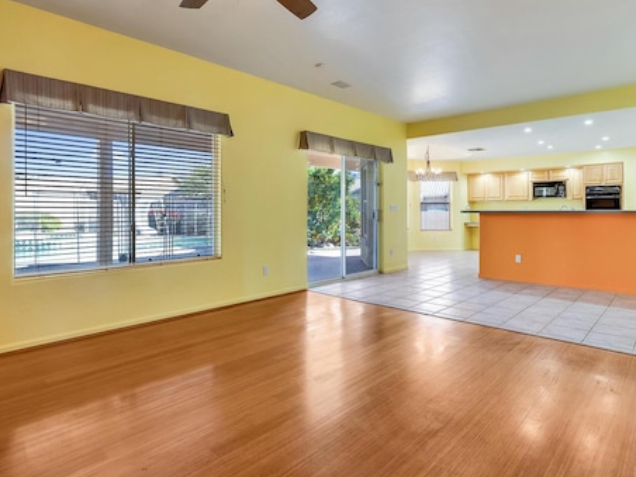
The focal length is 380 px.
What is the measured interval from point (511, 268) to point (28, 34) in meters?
6.49

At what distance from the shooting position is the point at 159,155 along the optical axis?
13.2 feet

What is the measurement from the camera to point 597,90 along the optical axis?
186 inches

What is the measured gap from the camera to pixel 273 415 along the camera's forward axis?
215cm

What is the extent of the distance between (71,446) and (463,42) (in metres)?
4.14

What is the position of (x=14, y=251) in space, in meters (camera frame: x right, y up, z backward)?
(-2.42, -0.09, -3.28)

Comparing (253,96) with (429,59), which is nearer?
(429,59)

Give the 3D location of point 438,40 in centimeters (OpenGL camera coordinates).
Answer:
(115, 188, -344)

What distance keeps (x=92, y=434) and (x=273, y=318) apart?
6.87 ft

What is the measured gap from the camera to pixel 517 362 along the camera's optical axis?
2.72 meters

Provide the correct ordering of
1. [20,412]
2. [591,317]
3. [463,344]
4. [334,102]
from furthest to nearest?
1. [334,102]
2. [591,317]
3. [463,344]
4. [20,412]

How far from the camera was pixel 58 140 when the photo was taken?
3.42 meters

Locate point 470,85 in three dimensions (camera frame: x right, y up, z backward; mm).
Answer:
(1958, 1962, -4632)

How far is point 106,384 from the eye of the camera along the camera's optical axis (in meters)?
2.65

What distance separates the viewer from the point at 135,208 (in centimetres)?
390

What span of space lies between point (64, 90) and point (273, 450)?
10.9 feet

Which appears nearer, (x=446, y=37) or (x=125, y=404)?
(x=125, y=404)

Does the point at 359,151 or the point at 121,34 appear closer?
the point at 121,34

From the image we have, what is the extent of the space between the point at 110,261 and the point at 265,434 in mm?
2596

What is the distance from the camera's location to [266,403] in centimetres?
230

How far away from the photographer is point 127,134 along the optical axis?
378 centimetres

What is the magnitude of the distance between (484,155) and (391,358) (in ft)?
25.6

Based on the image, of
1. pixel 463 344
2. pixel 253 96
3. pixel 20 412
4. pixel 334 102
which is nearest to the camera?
pixel 20 412
